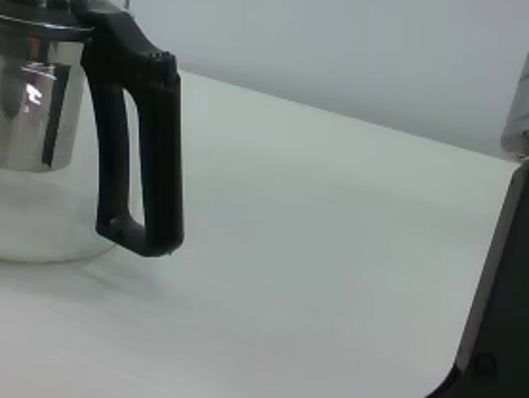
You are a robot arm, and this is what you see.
Q1. How long is the black handle from one end to the other? Answer in mm. Return JSON.
A1. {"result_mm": 110}

Q2. Could you estimate how far the black handle is from the camera? Answer in mm. Return JSON.
A2. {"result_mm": 508}

